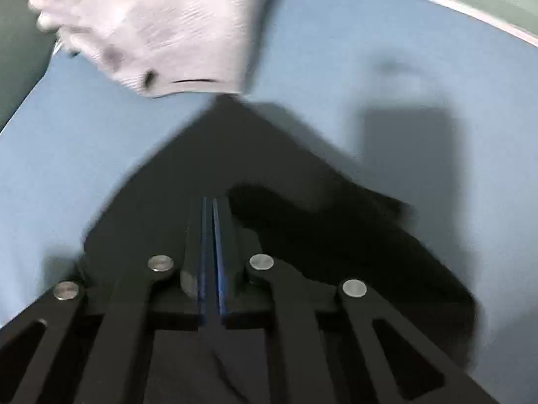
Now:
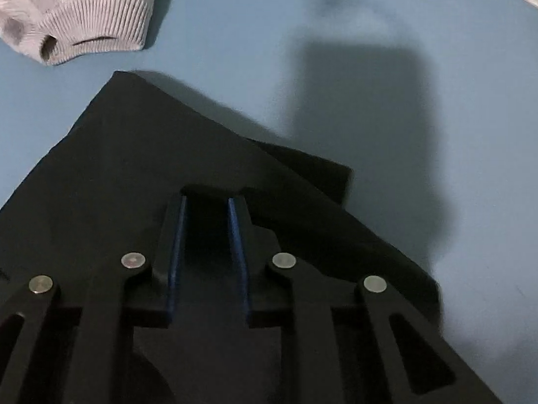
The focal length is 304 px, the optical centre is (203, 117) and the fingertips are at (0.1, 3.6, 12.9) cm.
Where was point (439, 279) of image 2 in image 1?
[478, 296]
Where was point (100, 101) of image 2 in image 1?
[194, 131]
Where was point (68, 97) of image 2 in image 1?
[163, 127]
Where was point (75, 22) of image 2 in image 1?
[180, 62]
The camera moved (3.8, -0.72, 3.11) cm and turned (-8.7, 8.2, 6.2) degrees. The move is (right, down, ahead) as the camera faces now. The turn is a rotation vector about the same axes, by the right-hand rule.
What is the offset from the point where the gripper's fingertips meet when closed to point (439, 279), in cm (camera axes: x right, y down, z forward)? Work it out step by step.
Same point in image 1: (478, 296)
Lens distortion: too large to triangulate
Depth by eye ≈ 12.1 cm
Right of the camera ≈ 14.3 cm
Down from the camera ≈ 9.8 cm
From the fingertips = (right, down, depth) - fingertips = (14.3, 9.8, 12.1) - (0.1, 3.6, 12.9) = (14.2, 6.2, -0.8) cm
Between the fingers? no
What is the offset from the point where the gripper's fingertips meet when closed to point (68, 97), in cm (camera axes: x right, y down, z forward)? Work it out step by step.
Same point in image 1: (163, 127)
Lens distortion: too large to triangulate
Depth by eye ≈ 21.3 cm
Right of the camera ≈ -10.2 cm
Down from the camera ≈ -1.5 cm
From the fingertips = (right, down, depth) - fingertips = (-10.2, -1.5, 21.3) - (0.1, 3.6, 12.9) = (-10.3, -5.1, 8.4) cm
Between the fingers? no
